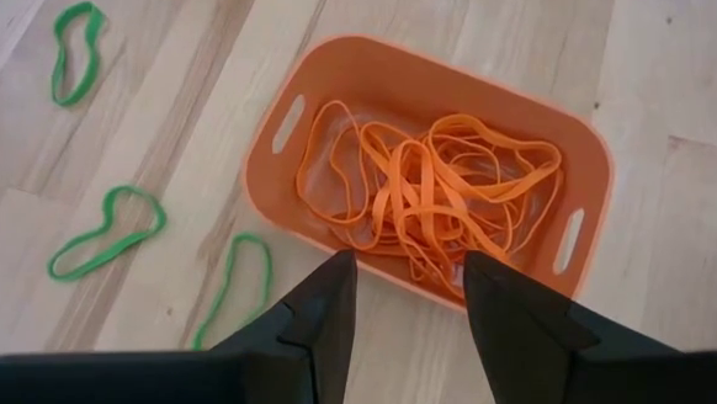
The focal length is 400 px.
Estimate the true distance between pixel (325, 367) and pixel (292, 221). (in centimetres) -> 14.9
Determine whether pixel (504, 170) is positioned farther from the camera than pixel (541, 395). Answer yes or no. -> Yes.
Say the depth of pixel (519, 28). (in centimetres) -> 25.9
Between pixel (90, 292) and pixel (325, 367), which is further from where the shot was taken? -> pixel (90, 292)
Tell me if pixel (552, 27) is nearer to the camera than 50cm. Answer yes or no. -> Yes.
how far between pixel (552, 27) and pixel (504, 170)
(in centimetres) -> 12.2
